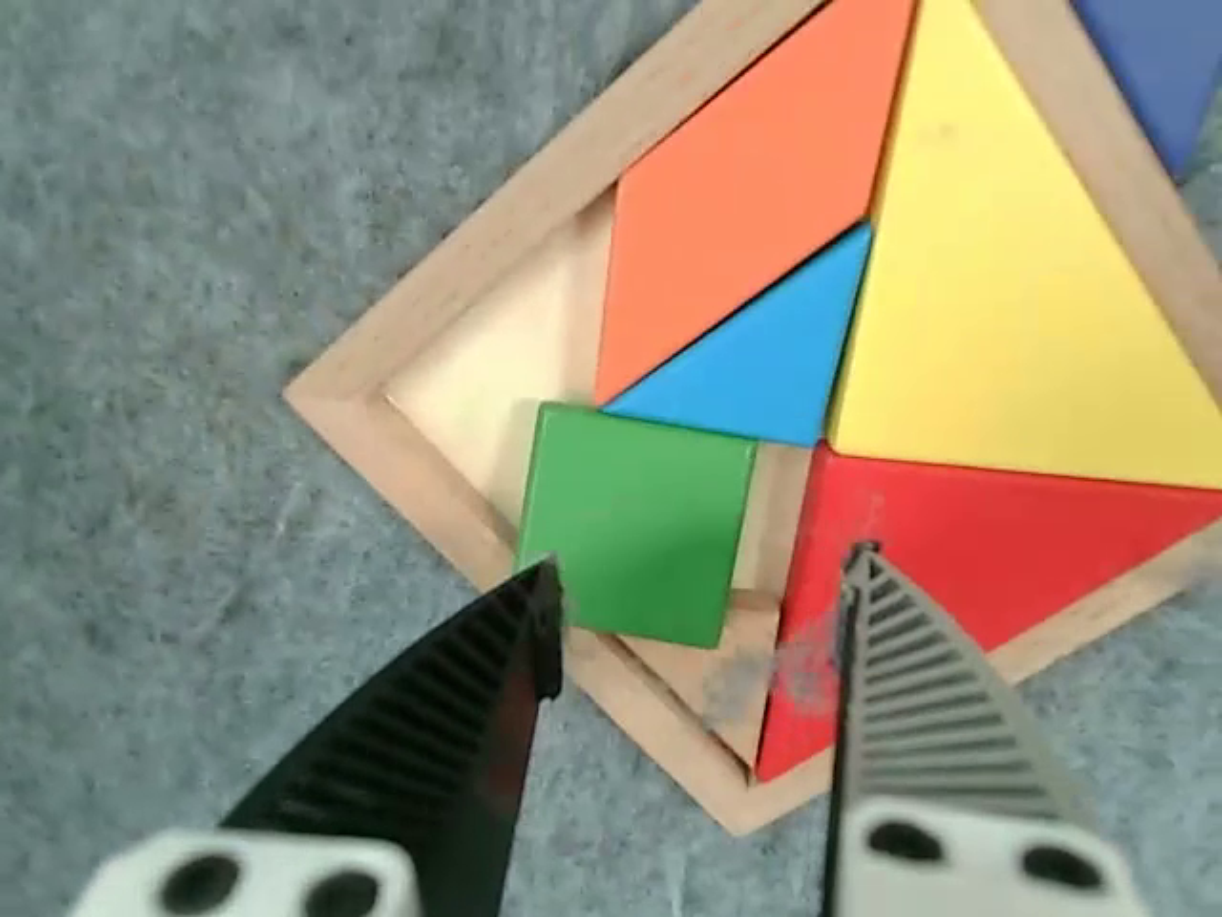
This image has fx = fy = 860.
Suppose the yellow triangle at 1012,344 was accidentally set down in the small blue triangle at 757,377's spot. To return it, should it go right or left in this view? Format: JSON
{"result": "right"}

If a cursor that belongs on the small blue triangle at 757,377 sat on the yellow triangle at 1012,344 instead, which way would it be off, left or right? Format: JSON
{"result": "right"}

